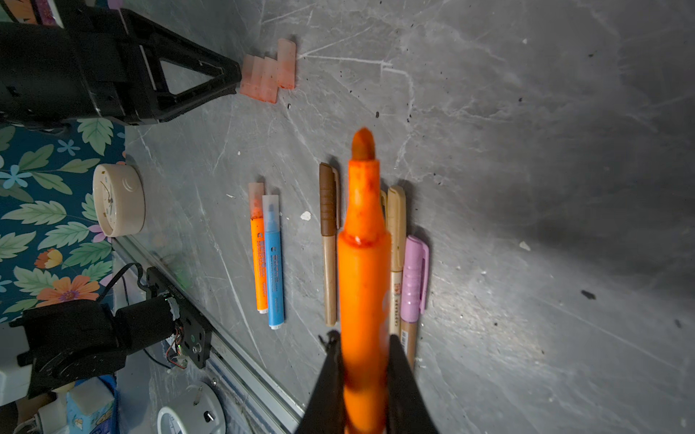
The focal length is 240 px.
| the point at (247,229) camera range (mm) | 285 |
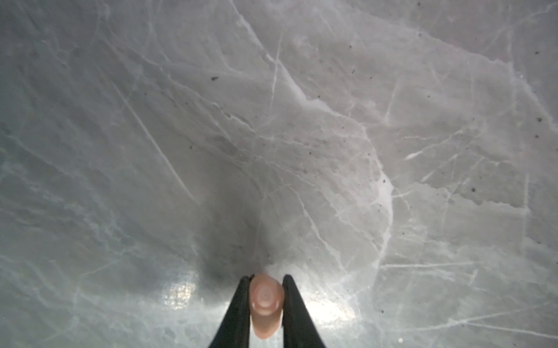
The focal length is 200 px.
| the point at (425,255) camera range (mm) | 119 |
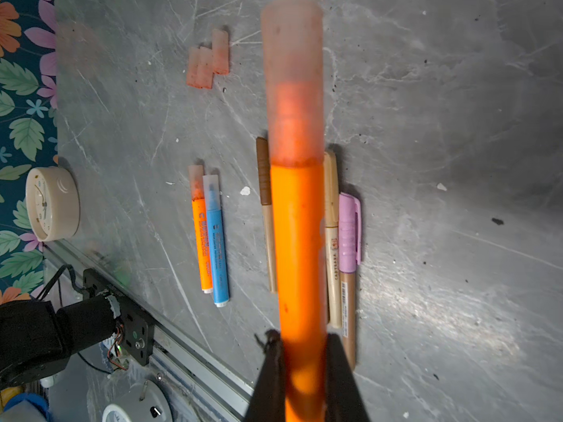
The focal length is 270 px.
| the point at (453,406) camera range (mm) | 186 |
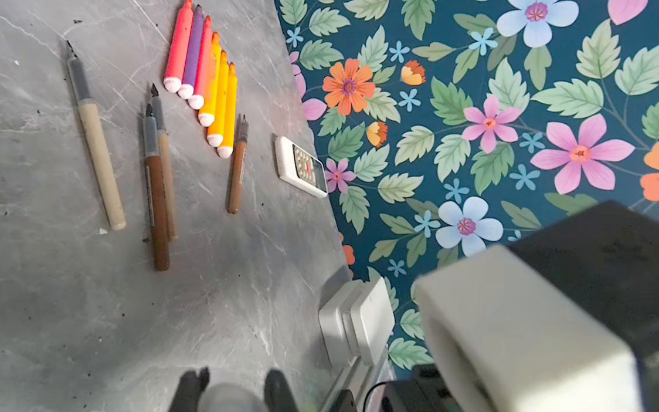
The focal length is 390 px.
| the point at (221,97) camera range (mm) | 384 |
